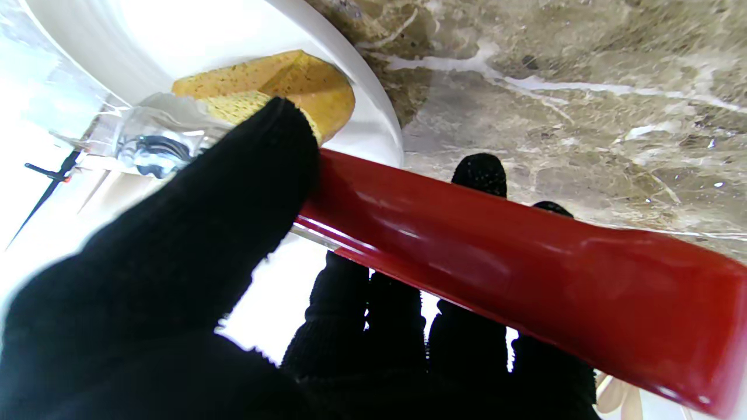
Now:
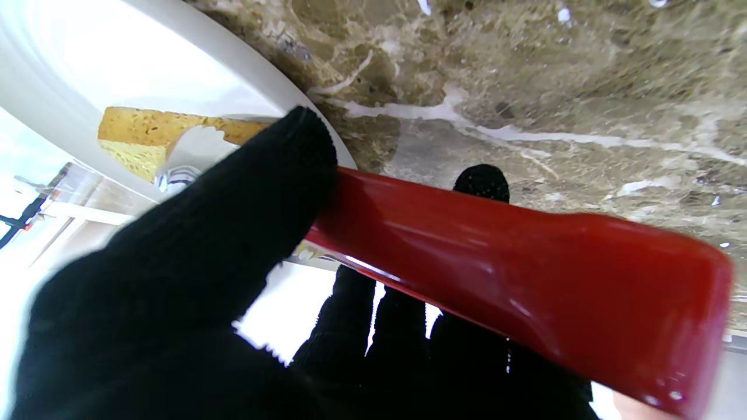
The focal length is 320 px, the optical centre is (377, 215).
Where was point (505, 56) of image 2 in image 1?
[533, 14]
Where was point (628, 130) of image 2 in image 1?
[636, 80]
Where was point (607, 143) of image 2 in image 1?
[618, 91]
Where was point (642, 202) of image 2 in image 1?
[646, 145]
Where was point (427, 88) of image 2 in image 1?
[463, 43]
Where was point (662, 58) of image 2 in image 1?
[667, 16]
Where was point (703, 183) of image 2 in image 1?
[700, 127]
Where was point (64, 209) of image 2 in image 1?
[99, 162]
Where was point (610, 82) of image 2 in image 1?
[623, 37]
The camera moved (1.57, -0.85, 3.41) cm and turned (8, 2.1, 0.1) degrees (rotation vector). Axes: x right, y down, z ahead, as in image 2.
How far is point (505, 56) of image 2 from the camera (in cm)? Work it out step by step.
Match in image 1: (533, 14)
Lens distortion: small
Corrected for the turn = (533, 14) rotated by (-8, -2.1, -0.1) degrees = (508, 74)
Parallax in y = 74 - 56 = 18 px
Pixels from centre = 74 - 215 = -141 px
Depth = (focal length × move down - pixels from centre × move ahead) / parallax = (320 × (-0.85) - (-141) × 3.41) / 18 = (-272 - (-480.81)) / 18 = 208.81 / 18 = 11.6 cm
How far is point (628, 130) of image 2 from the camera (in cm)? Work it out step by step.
Match in image 1: (636, 80)
Lens distortion: small
Corrected for the turn = (636, 80) rotated by (-8, -2.1, -0.1) degrees = (606, 132)
Parallax in x = 606 - 628 = -22 px
Pixels from centre = 606 - 377 = 229 px
Depth = (focal length × move right - pixels from centre × move ahead) / parallax = (320 × 1.57 - 229 × 3.41) / (-22) = (502.4 - 780.89) / (-22) = -278.49 / (-22) = 12.7 cm
